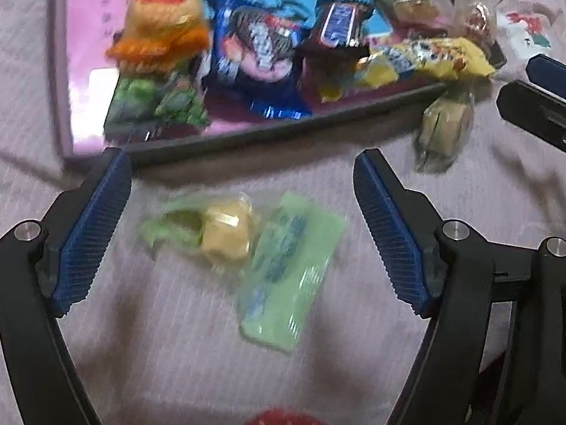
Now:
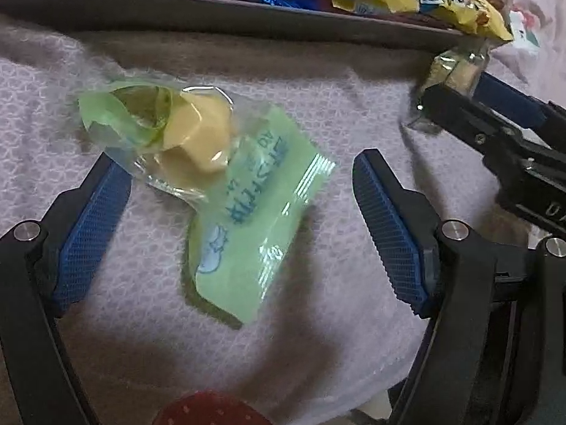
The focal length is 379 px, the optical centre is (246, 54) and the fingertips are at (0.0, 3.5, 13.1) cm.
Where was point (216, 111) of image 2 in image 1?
[237, 216]
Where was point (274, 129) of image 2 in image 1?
[290, 211]
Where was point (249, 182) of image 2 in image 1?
[275, 254]
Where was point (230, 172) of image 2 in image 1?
[258, 251]
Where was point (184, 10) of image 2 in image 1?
[204, 145]
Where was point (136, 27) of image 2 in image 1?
[175, 159]
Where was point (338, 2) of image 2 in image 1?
[326, 95]
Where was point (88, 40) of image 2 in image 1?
[144, 175]
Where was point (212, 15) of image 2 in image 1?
[226, 142]
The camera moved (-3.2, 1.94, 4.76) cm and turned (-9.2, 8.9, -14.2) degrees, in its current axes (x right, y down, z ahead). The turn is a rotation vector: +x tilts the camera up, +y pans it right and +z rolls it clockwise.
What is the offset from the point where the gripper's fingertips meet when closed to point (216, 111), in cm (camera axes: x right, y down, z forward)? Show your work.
Same point in image 1: (237, 216)
Lens distortion: small
With the camera's turn undone = (237, 216) rotated by (9.2, -8.9, 14.2) degrees = (149, 137)
Shift in x = 149 - 216 = -67 px
Pixels from centre = 149 - 246 = -97 px
Depth = (focal length * move right - pixels from centre * move ahead) / shift = (379 * (-3.2) - (-97) * 4.76) / (-67) = (-1212.8 - (-461.72)) / (-67) = -751.08 / (-67) = 11.2 cm
Right of the camera = (x - centre x) * depth / focal length = (216 - 246) * 11.2 / 379 = -0.9 cm
Down from the camera = (y - centre y) * depth / focal length = (111 - 54) * 11.2 / 379 = 1.7 cm
From the fingertips = (right, down, depth) - fingertips = (-0.9, 1.7, 11.2) - (0.0, 3.5, 13.1) = (-0.9, -1.8, -1.9) cm
If I closed now, would that point be between the fingertips? no
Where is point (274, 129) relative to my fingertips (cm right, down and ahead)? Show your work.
Same point in image 1: (290, 211)
Lens distortion: small
With the camera's turn undone = (290, 211) rotated by (9.2, -8.9, 14.2) degrees = (200, 143)
Shift in x = 200 - 274 = -74 px
Pixels from centre = 200 - 246 = -46 px
Depth = (focal length * move right - pixels from centre * move ahead) / shift = (379 * (-3.2) - (-46) * 4.76) / (-74) = (-1212.8 - (-218.96)) / (-74) = -993.84 / (-74) = 13.4 cm
Right of the camera = (x - centre x) * depth / focal length = (274 - 246) * 13.4 / 379 = 1.0 cm
Down from the camera = (y - centre y) * depth / focal length = (129 - 54) * 13.4 / 379 = 2.7 cm
From the fingertips = (right, down, depth) - fingertips = (1.0, 2.7, 13.4) - (0.0, 3.5, 13.1) = (1.0, -0.8, 0.3) cm
If I closed now, would that point be between the fingertips? maybe
